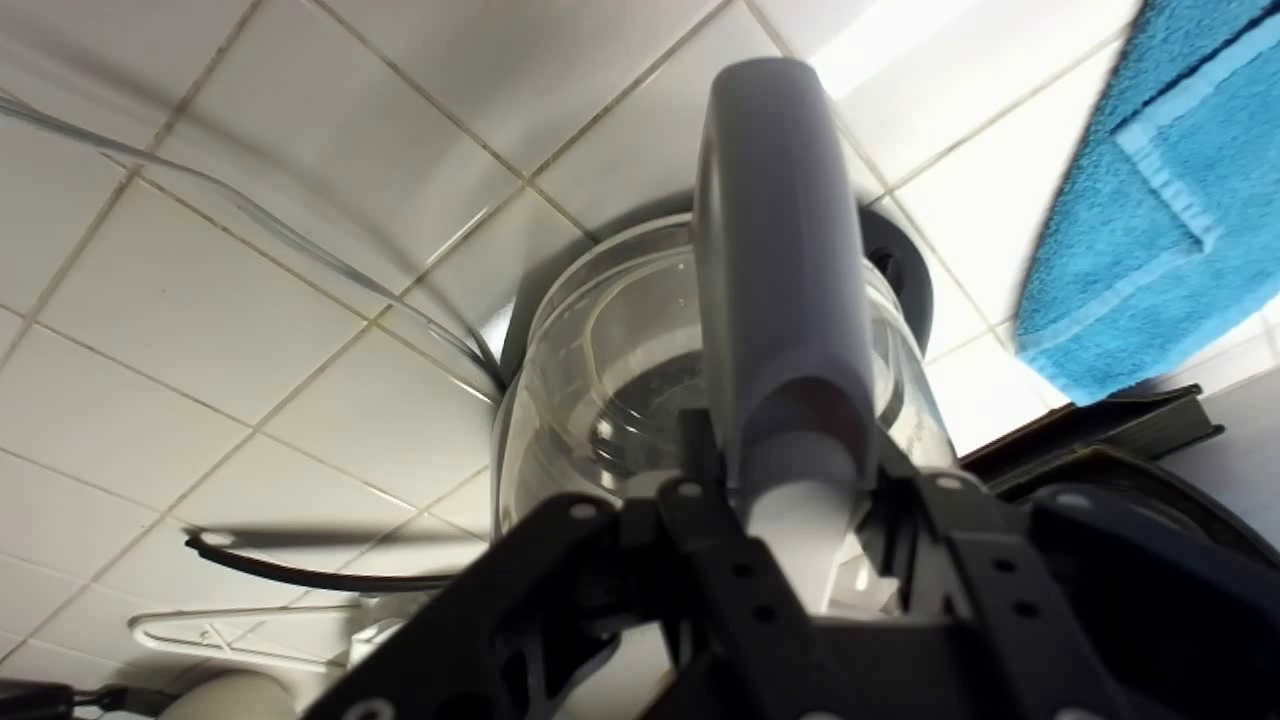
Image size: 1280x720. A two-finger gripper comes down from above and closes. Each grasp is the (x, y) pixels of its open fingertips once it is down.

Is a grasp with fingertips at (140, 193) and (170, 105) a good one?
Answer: Yes

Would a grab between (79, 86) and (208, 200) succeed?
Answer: No

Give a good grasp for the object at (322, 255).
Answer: [[248, 247], [284, 170]]

